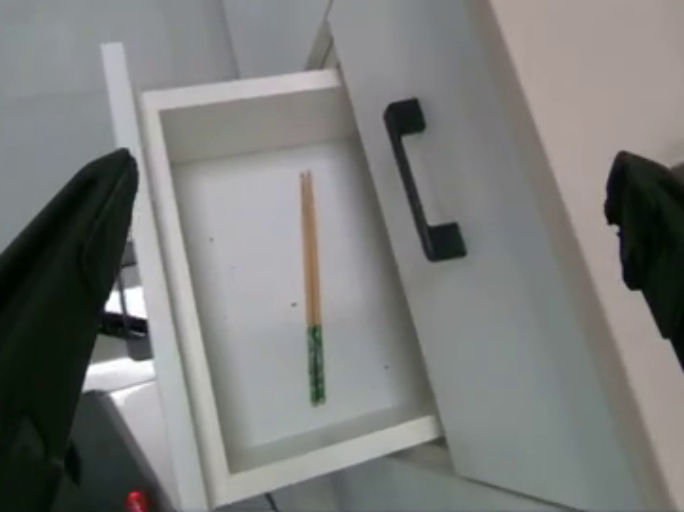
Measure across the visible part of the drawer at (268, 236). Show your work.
Actual span ≈ 32.2 cm
Edges: (242, 81), (310, 476)
Span in pixels = √((310 − 242)² + (476 − 81)²) = 401 px
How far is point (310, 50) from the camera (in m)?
0.582
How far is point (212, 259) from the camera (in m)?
0.624
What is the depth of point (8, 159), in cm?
96.8
